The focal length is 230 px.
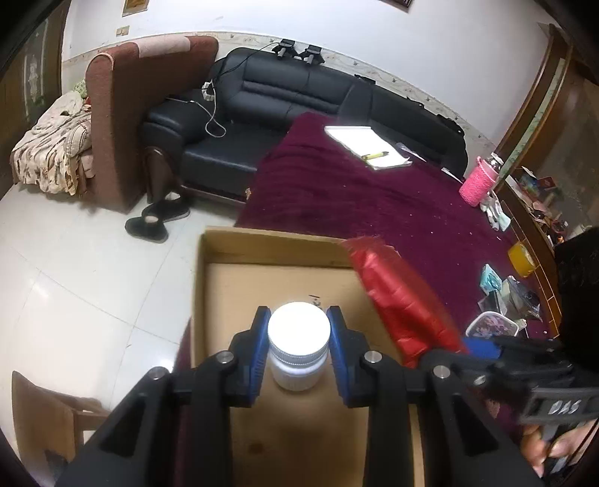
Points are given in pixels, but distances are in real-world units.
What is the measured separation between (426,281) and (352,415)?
0.213 meters

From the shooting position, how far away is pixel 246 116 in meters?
1.164

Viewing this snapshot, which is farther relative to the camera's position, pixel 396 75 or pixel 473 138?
pixel 473 138

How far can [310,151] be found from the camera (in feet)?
1.290

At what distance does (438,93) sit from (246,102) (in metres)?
1.371

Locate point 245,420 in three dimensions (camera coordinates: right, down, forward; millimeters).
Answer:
(-36, 114, 124)

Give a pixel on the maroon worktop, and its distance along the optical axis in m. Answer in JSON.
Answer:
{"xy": [374, 202], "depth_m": 0.361}

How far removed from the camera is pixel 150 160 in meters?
0.948

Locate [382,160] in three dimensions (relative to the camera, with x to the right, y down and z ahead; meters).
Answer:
(0.195, -0.214, 0.481)

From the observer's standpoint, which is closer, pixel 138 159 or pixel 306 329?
pixel 306 329

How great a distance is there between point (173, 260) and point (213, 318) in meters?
0.992

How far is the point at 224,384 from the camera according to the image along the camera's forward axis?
66 mm

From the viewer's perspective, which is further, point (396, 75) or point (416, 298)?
point (396, 75)

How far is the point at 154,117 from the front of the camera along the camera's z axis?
798mm

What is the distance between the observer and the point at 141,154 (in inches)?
36.39

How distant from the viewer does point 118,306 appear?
0.776 m

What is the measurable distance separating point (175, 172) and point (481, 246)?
1279 mm

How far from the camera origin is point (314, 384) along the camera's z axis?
14.3 cm
